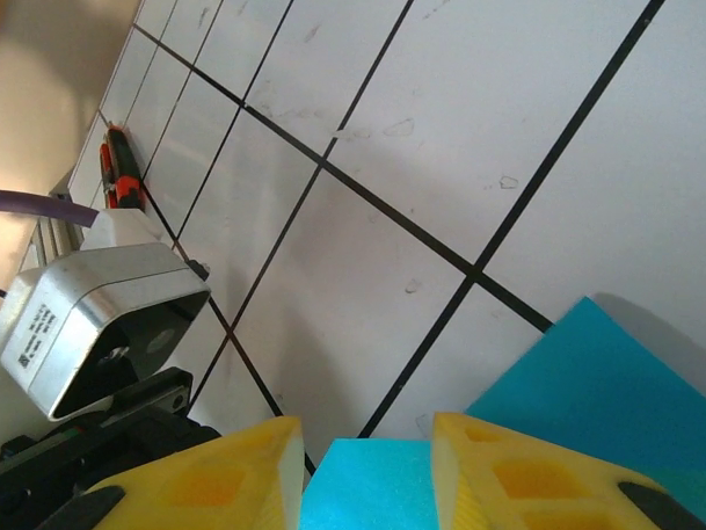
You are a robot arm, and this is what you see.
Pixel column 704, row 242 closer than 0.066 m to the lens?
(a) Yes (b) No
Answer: (b) No
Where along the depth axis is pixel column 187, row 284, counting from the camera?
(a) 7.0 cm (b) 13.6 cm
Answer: (b) 13.6 cm
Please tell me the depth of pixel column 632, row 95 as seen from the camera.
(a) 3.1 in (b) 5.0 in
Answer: (b) 5.0 in
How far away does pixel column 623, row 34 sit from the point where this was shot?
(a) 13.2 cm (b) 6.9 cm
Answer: (a) 13.2 cm
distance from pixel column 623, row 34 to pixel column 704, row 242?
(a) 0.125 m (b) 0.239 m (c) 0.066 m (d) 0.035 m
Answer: (c) 0.066 m
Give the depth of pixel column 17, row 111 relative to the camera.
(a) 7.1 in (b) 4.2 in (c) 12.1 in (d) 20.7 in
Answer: (d) 20.7 in
